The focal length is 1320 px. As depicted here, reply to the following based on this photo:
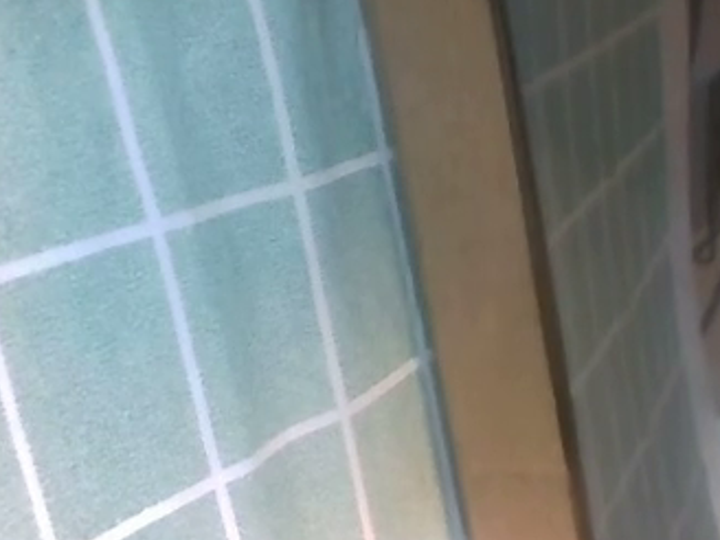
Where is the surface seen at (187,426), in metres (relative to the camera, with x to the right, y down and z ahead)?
(-0.033, 0.030, 0.255)

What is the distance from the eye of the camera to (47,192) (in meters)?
0.23

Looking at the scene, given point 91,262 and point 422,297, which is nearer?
point 91,262

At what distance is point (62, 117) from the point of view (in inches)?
9.41

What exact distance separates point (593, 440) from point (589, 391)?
0.037 feet

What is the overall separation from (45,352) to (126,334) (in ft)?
0.06

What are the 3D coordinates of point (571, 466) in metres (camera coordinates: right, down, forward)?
(0.047, 0.043, 0.289)

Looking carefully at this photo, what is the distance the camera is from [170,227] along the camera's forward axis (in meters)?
0.26

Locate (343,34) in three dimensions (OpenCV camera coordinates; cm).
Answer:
(-0.3, -5.3, 30.9)

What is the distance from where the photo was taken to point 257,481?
27.0 centimetres

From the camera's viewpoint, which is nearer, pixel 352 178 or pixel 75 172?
pixel 75 172

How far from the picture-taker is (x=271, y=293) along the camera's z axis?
0.28m

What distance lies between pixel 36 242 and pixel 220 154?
52 mm

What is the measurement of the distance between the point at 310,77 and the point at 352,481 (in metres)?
0.09

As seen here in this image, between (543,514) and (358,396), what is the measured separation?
0.05m

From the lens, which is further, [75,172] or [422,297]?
[422,297]

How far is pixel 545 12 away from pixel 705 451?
9.6cm

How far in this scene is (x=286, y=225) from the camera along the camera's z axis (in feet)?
0.94

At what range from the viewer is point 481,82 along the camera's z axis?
0.28 m

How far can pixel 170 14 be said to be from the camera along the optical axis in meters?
0.26

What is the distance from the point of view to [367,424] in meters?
0.30
